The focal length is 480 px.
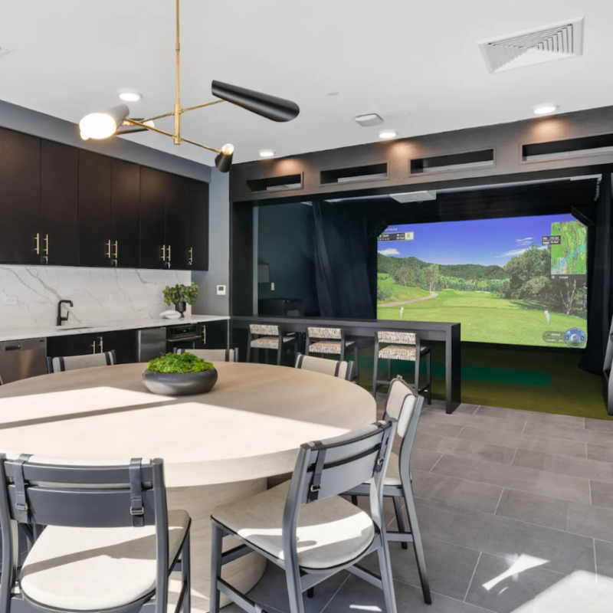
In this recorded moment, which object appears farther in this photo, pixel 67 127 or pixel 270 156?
pixel 270 156

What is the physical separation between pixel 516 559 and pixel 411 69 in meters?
2.97

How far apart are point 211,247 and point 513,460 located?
4.22m

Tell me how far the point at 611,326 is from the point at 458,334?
1.53m

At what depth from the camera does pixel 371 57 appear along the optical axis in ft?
10.0

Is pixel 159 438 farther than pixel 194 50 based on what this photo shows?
No

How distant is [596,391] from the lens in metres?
5.66

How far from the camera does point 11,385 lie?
7.59ft

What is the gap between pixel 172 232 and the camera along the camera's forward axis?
5.57 metres

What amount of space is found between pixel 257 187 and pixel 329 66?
9.32 ft

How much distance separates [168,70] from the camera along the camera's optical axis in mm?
3234

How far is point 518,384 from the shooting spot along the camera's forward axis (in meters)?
6.08

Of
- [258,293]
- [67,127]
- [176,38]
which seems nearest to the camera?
[176,38]

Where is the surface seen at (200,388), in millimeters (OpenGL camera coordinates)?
(-478, -367, -2148)

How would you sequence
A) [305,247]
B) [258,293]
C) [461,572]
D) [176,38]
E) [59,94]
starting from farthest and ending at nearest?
[305,247]
[258,293]
[59,94]
[176,38]
[461,572]

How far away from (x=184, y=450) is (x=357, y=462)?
0.52 meters

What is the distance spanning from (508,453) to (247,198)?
3962mm

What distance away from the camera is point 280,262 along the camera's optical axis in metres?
8.10

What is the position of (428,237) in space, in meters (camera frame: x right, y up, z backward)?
(2.39, 1.36, -9.35)

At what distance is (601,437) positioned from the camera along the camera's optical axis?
153 inches

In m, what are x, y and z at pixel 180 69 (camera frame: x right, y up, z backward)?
(-0.85, 1.60, -3.23)

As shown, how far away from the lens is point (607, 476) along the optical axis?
311 cm
